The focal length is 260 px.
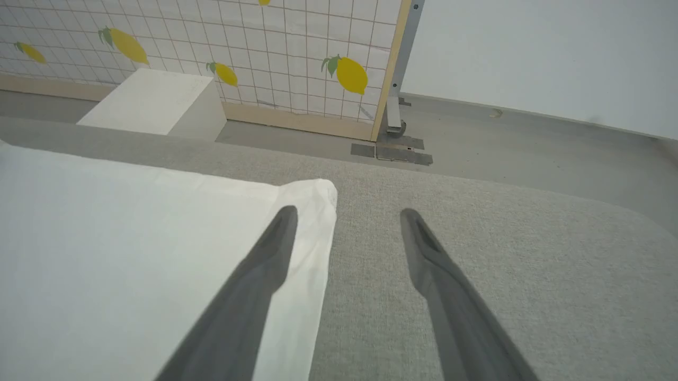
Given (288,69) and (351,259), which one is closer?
(351,259)

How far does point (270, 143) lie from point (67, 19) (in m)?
0.60

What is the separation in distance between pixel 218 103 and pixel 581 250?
83.4 centimetres

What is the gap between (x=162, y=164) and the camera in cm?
23.6

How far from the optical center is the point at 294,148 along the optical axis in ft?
2.55

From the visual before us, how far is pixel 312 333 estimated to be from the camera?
6.08 inches

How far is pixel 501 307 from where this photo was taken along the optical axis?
0.18 m

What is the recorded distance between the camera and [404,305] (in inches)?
6.73

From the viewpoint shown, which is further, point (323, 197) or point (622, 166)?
point (622, 166)

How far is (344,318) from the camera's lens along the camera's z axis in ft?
0.53

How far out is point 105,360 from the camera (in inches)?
5.30

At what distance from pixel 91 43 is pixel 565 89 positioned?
1.37 metres

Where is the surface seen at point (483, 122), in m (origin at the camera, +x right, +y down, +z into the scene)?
(0.517, -0.239, 0.925)

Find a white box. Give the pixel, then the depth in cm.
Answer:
(153, 103), 62.7 cm

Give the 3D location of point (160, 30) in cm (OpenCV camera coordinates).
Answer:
(-43.9, -39.4, 62.9)

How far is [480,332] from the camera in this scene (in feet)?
0.19

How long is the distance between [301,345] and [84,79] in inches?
42.31

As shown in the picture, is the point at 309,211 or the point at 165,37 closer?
the point at 309,211
